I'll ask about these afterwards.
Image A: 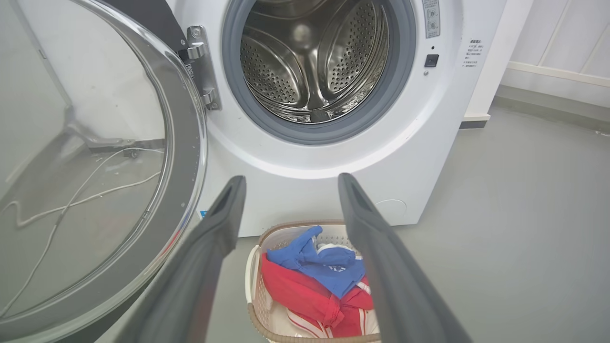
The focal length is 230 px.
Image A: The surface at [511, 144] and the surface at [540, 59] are 75.6 cm apart.
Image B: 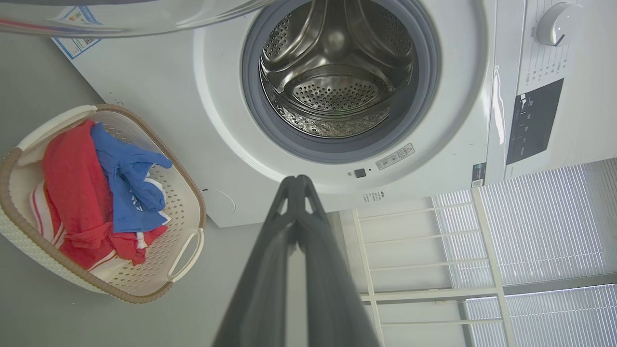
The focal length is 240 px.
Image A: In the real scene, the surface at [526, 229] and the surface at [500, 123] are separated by 78.2 cm, point to point.
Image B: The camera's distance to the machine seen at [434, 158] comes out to 46.8 cm.
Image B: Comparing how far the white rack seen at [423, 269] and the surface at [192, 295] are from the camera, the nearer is the surface at [192, 295].
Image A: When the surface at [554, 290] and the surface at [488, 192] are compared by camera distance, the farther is the surface at [488, 192].
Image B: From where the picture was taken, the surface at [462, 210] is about 168.2 cm away.
